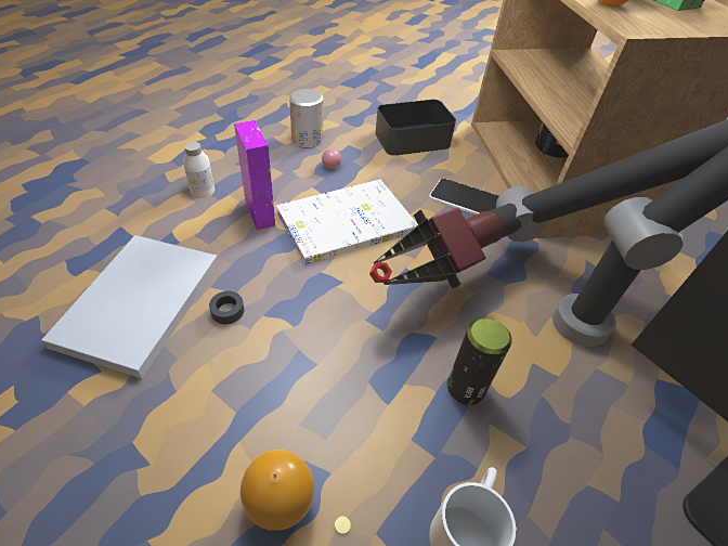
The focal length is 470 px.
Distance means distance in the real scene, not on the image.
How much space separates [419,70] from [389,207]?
668 mm

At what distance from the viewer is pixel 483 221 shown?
737 mm

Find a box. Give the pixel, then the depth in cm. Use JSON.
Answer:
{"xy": [132, 306], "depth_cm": 70.7}

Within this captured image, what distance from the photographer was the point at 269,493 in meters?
0.490

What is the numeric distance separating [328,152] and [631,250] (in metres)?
0.608

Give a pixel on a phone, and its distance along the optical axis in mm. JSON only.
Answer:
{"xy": [463, 197], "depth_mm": 973}

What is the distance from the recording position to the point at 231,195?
944 millimetres

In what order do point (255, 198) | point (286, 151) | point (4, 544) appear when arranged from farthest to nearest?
point (286, 151) > point (255, 198) > point (4, 544)

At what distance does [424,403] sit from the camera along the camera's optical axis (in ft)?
2.165

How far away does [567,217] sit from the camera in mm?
883

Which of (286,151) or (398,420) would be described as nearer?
(398,420)

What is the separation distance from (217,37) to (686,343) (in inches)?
59.48

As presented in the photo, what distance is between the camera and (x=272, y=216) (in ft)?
2.852

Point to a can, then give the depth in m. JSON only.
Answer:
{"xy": [307, 118], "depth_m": 1.022}

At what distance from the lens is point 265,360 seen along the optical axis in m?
0.686

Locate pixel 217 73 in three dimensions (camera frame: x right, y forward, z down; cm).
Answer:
(-42.4, 132.0, -57.5)

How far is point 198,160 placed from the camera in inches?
34.62

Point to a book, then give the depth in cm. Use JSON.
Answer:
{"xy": [345, 221], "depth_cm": 88.5}

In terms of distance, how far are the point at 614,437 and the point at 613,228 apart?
0.275m

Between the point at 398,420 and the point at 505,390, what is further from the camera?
the point at 505,390

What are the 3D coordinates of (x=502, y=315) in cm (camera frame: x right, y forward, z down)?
(21.9, 77.8, 6.9)
